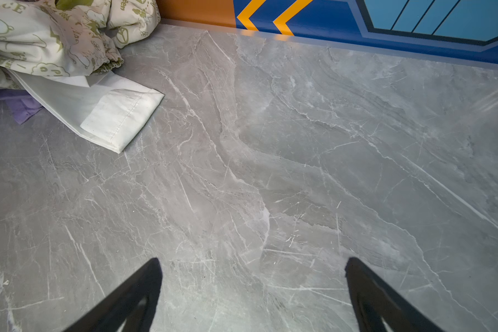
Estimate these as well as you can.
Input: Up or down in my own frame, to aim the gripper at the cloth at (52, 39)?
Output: up
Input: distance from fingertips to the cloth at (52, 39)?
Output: 40.9 cm
